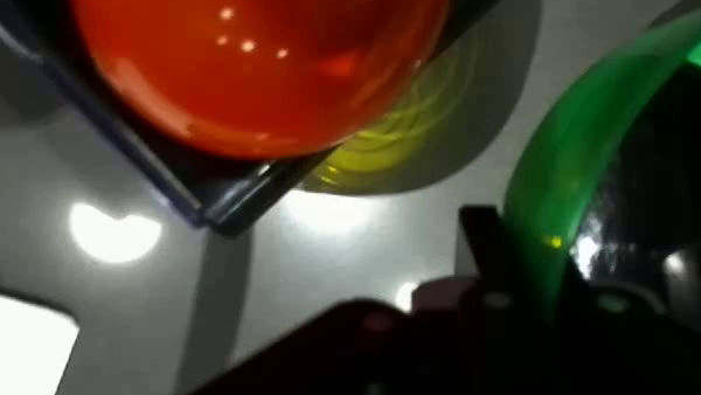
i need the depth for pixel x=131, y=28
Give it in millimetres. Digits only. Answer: 177
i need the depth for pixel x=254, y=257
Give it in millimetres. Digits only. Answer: 304
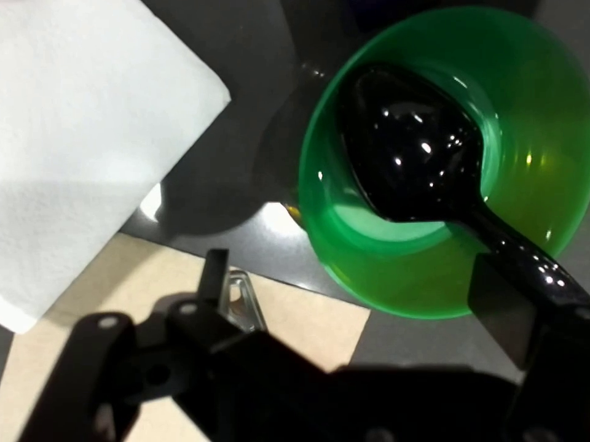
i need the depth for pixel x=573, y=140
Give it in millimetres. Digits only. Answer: 188
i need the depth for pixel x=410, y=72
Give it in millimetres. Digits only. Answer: 189
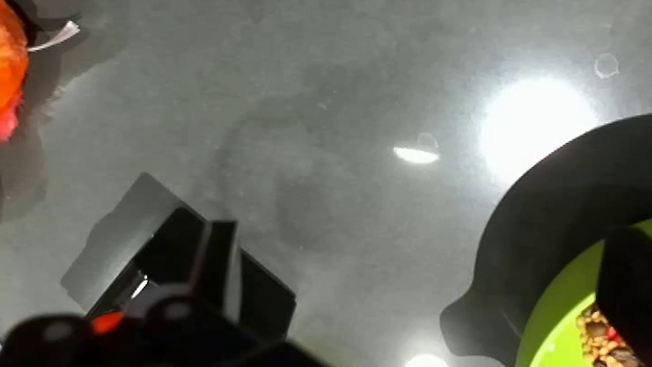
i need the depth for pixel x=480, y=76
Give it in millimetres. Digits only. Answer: 356
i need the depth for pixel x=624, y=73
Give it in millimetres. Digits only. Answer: 345
